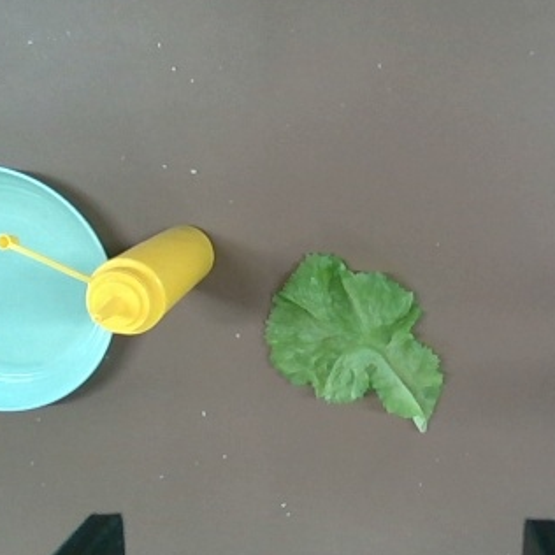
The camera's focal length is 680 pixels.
<question>If x-coordinates increased from the right edge toward the left edge, would the green lettuce leaf have a higher x-coordinate than the yellow squeeze bottle @ [134, 288]?
(A) yes
(B) no</question>
<answer>B</answer>
<question>A speaker who always confuses left and right asks for 'the right one' of the green lettuce leaf and the yellow squeeze bottle @ [134, 288] in this picture. Which do they actually want, the green lettuce leaf or the yellow squeeze bottle @ [134, 288]?
(A) the yellow squeeze bottle
(B) the green lettuce leaf</question>
<answer>A</answer>
